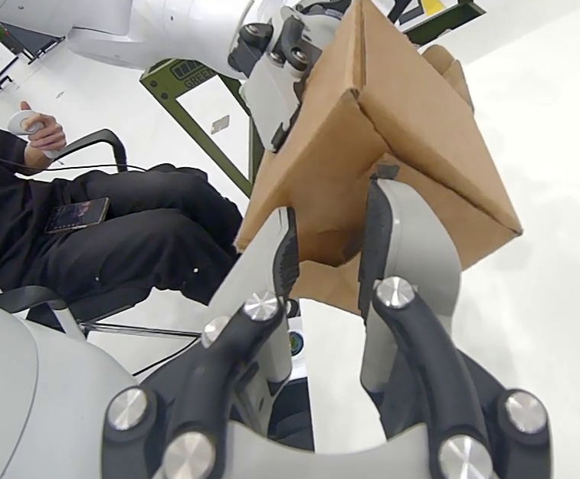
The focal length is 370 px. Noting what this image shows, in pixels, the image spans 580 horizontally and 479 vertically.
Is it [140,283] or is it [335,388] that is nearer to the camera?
[335,388]

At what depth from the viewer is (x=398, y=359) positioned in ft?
0.269

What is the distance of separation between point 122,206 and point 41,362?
62.5cm

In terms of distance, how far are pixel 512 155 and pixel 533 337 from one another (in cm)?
20.9

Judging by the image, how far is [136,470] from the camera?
6.7cm

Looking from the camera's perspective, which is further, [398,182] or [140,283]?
[140,283]

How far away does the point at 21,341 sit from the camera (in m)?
0.316

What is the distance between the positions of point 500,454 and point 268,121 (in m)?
0.138

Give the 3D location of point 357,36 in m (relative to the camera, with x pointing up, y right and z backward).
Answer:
(0.072, 0.022, -0.124)

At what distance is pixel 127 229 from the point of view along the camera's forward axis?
81.2 centimetres

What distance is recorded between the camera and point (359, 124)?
0.110 m

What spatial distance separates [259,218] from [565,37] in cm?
53.6

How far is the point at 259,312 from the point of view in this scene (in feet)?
0.278

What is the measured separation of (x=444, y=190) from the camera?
124 millimetres

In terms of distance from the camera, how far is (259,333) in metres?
0.082

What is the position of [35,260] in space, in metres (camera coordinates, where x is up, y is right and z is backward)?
(-0.044, -0.552, -0.860)

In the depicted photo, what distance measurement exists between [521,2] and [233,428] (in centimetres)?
69.7

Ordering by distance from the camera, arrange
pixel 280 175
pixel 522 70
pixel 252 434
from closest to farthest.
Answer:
1. pixel 252 434
2. pixel 280 175
3. pixel 522 70

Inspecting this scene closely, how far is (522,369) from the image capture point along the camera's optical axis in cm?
29.1

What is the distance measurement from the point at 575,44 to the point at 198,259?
0.768 meters

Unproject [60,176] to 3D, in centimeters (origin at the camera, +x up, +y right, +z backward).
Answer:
(17.2, -62.8, -106.0)

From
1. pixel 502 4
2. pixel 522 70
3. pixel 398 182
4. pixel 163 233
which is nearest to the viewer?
pixel 398 182

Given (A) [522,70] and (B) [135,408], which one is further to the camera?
(A) [522,70]
